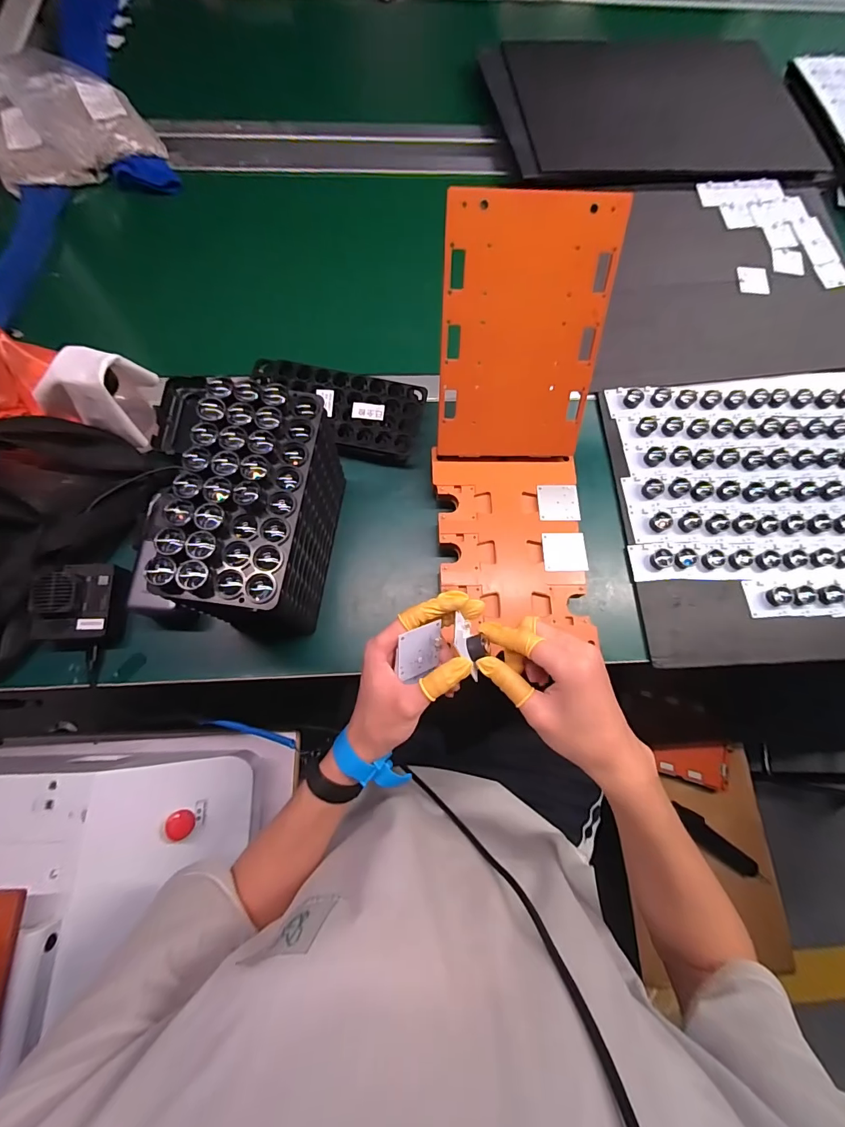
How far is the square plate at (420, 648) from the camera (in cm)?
35.4
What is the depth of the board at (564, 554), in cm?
48.2
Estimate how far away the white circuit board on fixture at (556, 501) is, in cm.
49.8
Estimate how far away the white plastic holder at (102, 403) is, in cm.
47.0
